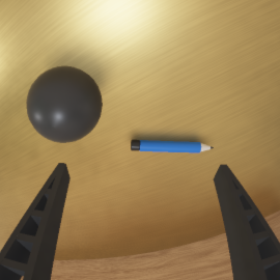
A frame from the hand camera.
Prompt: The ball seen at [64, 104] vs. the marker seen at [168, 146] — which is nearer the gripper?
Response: The ball.

